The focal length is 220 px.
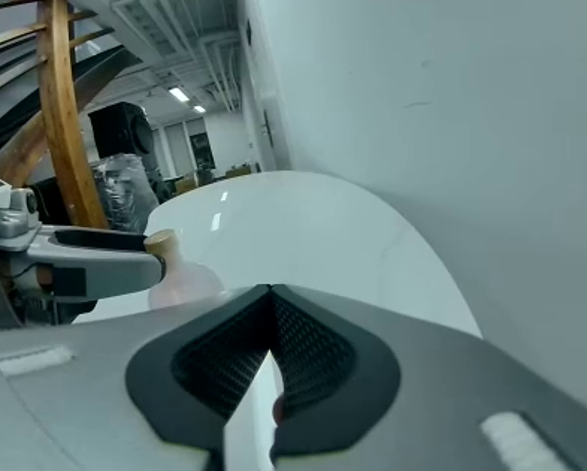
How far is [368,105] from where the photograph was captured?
1.136 ft

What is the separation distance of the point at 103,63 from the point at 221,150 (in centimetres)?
265.1

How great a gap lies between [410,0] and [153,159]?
2815mm

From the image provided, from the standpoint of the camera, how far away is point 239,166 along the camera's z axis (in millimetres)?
4166

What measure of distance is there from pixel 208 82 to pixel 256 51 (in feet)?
7.814

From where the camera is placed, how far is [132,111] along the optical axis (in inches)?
71.06

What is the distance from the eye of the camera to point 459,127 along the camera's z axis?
0.202m

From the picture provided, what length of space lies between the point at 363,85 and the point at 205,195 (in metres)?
0.665

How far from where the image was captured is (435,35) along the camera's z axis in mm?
165

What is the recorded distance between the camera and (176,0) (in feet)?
3.432

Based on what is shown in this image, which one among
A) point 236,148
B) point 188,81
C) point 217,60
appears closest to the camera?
point 217,60

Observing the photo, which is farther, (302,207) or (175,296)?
(302,207)

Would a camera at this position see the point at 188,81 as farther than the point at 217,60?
Yes

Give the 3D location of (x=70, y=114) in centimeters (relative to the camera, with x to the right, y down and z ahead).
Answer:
(-118.3, -56.7, 75.6)

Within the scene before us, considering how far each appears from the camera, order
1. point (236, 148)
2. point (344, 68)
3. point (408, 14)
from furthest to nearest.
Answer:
point (236, 148)
point (344, 68)
point (408, 14)

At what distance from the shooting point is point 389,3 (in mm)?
189

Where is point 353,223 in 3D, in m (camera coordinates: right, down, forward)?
(0.096, -0.017, 0.361)

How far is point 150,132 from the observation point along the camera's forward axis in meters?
2.177

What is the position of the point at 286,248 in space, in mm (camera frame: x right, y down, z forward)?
(-11, 21, 349)

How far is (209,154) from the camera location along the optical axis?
3742 mm

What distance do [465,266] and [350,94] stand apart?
36.0 cm

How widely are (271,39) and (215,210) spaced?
0.788 meters

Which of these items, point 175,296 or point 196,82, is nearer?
point 175,296
